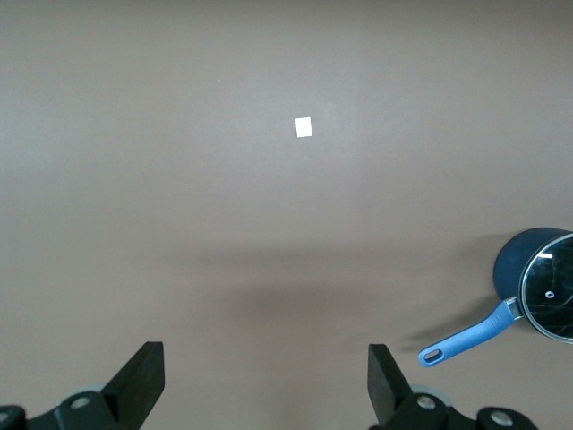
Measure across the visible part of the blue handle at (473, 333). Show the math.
Physical size ≈ 17.1 cm
Edges: (422, 364), (517, 307)
Apparent size = √((517 - 422)² + (364 - 307)²) = 111 px
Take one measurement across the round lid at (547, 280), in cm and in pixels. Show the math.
Physical size ≈ 13.4 cm
Edges: (547, 245), (547, 335)
Apparent size = 335 - 245 = 90 px
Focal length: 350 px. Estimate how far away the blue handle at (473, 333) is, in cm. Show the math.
Depth = focal length × physical size / apparent size = 350 × 17.1 / 111 = 53.9 cm
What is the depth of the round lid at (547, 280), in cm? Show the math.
Depth = focal length × physical size / apparent size = 350 × 13.4 / 90 = 52.1 cm
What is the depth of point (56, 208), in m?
0.605
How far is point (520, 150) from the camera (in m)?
0.566
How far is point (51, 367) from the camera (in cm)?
64.2
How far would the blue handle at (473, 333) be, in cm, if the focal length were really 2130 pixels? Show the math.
Depth = focal length × physical size / apparent size = 2130 × 17.1 / 111 = 328.1 cm
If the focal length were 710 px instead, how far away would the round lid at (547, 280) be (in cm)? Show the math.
Depth = focal length × physical size / apparent size = 710 × 13.4 / 90 = 105.7 cm
